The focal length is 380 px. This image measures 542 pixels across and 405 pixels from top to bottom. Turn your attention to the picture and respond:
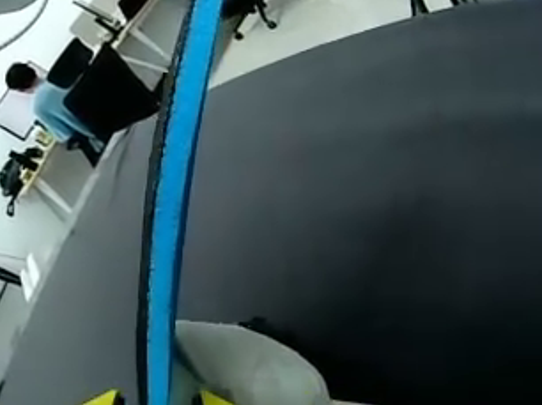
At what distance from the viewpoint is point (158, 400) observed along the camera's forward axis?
7.5 centimetres

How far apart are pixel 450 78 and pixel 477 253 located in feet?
0.48

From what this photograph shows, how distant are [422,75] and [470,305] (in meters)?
0.19

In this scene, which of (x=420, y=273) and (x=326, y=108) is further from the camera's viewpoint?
(x=326, y=108)

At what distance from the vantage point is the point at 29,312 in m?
0.64

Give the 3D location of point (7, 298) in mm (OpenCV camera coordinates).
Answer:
(-2000, 718, 2295)

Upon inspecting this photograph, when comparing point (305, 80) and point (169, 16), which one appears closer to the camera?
point (305, 80)

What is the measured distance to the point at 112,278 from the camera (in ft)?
1.48

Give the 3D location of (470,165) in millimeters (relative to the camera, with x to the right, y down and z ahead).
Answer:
(131, -27, 218)

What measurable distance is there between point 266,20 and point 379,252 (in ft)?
8.76

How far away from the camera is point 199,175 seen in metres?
0.44

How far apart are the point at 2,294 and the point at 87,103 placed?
1744 millimetres

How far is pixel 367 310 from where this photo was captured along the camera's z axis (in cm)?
21.5

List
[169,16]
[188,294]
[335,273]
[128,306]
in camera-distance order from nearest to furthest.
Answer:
[335,273] < [188,294] < [128,306] < [169,16]

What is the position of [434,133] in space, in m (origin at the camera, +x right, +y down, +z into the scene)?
(0.120, -0.051, 0.249)

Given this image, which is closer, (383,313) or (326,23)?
(383,313)

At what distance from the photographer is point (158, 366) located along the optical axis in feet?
0.24

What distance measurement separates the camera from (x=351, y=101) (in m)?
0.33

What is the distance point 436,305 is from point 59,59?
1.95 m

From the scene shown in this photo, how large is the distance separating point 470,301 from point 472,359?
0.03 metres

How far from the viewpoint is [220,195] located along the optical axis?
0.39 m

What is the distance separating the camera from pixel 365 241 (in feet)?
0.80

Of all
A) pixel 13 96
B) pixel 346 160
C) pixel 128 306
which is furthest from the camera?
pixel 13 96
